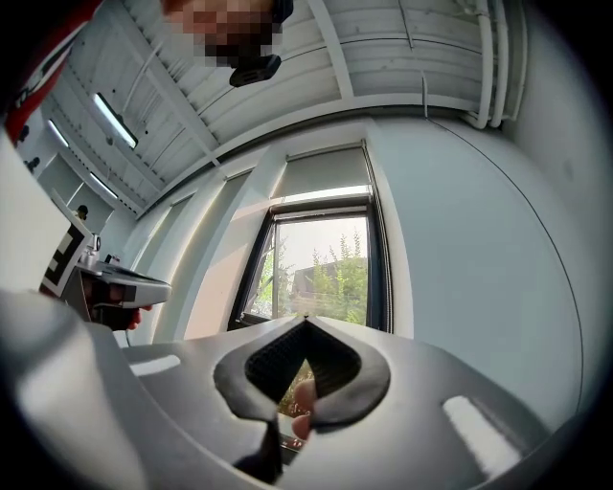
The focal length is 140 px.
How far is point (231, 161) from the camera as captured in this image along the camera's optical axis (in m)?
1.457

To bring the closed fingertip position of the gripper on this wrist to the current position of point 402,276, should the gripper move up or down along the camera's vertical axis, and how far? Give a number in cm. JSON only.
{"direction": "down", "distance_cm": 4.0}

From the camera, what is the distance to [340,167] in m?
1.018

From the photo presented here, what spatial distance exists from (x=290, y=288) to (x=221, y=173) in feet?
5.410

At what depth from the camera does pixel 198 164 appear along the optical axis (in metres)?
1.614

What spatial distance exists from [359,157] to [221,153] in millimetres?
1592

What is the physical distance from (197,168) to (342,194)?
83.56 inches

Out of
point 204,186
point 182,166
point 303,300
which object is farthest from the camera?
point 182,166

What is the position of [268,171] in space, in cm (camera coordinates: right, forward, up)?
(-28.5, 105.1, 57.7)

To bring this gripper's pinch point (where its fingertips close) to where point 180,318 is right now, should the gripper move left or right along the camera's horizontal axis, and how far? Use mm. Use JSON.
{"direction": "left", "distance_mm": 543}

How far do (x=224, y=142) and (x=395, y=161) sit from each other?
1.989m

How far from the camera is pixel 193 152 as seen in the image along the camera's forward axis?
159.7cm

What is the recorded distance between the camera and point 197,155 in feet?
5.371

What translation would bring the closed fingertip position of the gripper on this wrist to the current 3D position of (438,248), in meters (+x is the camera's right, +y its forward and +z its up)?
(0.382, 0.218, 0.044)

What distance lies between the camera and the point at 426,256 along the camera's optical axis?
1.073ft

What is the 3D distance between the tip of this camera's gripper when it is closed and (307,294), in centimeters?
89.8

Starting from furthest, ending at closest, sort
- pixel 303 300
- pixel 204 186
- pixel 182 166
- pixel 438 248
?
pixel 182 166 → pixel 204 186 → pixel 303 300 → pixel 438 248

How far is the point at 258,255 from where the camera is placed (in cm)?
88.3

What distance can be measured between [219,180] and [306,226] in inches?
53.65

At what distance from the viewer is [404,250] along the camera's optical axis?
36.6 cm

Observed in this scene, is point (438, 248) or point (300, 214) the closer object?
point (438, 248)

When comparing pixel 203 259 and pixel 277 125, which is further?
pixel 277 125

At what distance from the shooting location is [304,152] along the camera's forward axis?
1.262 meters

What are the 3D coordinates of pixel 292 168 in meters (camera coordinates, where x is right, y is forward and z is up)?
(-0.113, 1.235, 0.698)

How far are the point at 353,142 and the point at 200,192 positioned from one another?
1637 millimetres

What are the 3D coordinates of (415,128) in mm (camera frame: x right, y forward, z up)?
(781, 713, 827)

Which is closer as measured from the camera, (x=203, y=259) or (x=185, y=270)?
(x=203, y=259)
